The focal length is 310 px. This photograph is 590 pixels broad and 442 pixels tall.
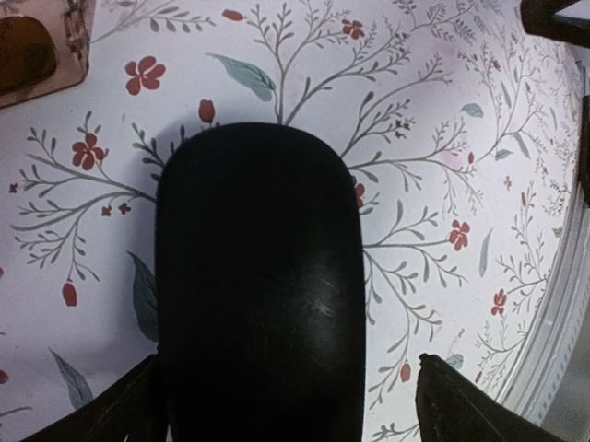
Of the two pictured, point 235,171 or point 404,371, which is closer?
point 235,171

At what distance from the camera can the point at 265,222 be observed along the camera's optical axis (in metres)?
0.08

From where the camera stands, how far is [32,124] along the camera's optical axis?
85 millimetres

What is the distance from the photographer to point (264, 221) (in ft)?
0.27

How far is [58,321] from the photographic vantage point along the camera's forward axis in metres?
0.08

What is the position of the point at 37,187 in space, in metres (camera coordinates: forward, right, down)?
(0.085, -0.089, -0.010)

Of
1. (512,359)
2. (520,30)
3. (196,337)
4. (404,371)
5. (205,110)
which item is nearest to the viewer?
(196,337)

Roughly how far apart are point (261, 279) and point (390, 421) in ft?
0.38

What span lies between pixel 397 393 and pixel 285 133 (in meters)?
0.13

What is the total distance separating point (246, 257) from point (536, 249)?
0.23 metres

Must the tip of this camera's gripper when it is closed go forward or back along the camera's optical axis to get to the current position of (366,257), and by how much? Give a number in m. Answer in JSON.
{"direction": "forward", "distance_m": 0.036}

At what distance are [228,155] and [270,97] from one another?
0.05 meters

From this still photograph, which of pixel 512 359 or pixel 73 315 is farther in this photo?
pixel 512 359

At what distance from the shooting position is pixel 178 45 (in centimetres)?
10.7

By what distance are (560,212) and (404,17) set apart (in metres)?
0.22

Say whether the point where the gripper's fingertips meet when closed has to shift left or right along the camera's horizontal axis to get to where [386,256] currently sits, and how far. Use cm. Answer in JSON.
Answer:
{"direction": "right", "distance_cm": 4.1}

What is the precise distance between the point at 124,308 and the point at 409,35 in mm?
198

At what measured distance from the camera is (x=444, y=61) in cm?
16.6

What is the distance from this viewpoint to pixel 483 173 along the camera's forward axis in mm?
168

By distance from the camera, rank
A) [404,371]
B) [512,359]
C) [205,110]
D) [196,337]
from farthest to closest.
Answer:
1. [512,359]
2. [404,371]
3. [205,110]
4. [196,337]

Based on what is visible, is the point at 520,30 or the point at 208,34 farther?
the point at 520,30

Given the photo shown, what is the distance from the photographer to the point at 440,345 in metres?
0.14

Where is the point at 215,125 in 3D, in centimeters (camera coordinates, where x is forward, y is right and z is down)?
(11.1, -2.9, -3.4)

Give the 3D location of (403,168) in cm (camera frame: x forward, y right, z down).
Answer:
(14.2, 5.3, -2.3)

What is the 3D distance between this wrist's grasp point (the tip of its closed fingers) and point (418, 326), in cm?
7.6

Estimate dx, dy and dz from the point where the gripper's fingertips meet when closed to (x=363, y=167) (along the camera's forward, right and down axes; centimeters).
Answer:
(4.0, 3.1, -7.3)

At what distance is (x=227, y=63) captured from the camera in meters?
0.11
